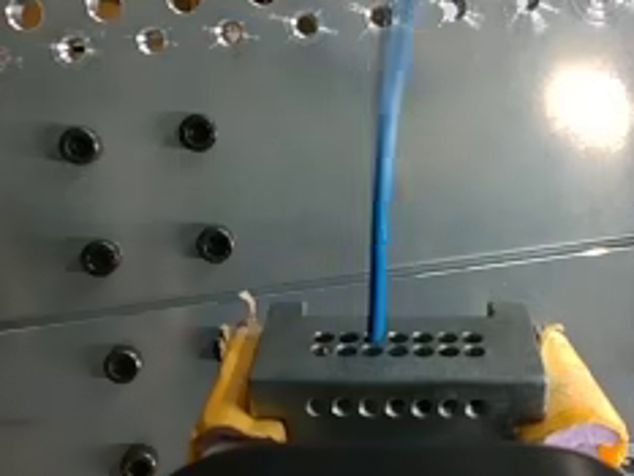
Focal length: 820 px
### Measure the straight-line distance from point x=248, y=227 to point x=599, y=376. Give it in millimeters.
113

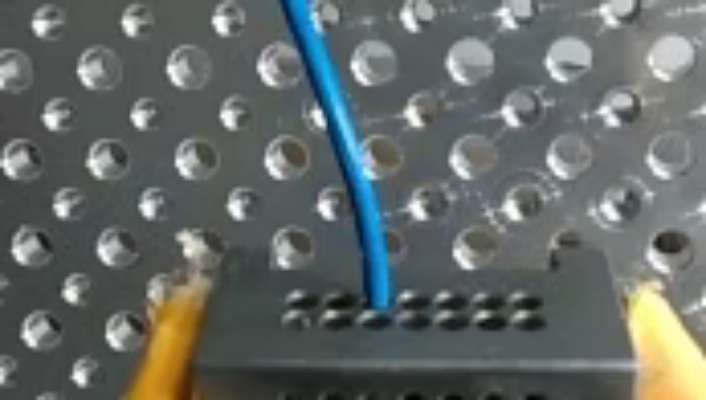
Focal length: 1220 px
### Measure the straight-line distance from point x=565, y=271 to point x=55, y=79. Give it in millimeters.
168

